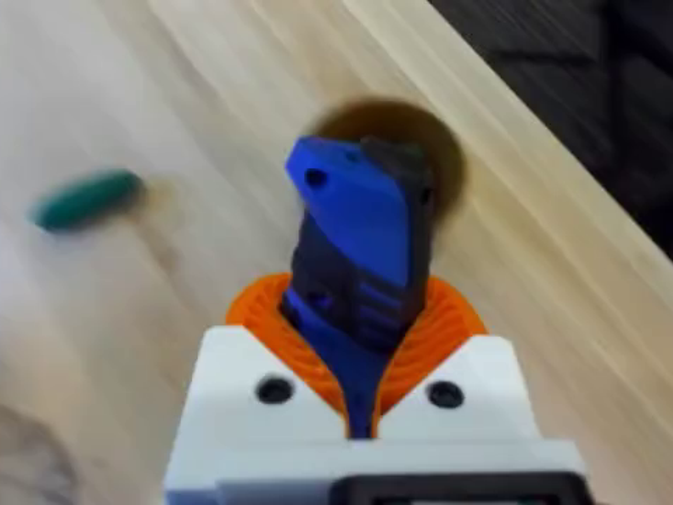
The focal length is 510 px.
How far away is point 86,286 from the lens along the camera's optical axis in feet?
1.476

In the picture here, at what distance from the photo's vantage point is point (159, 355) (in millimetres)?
437

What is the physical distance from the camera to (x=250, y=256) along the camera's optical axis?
0.473 metres

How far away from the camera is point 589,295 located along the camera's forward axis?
1.627 feet

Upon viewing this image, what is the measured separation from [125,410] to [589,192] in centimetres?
48.7

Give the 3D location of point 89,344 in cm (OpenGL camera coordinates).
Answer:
(-20.8, -7.7, -43.5)

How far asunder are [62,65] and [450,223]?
1.382ft

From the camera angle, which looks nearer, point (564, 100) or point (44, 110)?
point (44, 110)

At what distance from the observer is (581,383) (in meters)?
0.470

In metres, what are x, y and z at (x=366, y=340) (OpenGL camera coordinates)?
(0.010, -0.029, -0.169)

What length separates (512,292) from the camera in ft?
1.602

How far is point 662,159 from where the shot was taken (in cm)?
155.8

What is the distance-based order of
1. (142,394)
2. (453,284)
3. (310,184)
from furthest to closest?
(453,284), (142,394), (310,184)

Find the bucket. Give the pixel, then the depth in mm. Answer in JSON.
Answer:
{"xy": [443, 147], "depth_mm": 426}

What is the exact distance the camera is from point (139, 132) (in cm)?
50.1

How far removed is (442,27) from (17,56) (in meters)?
0.448

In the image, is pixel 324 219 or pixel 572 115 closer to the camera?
pixel 324 219

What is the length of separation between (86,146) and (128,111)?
0.053 m
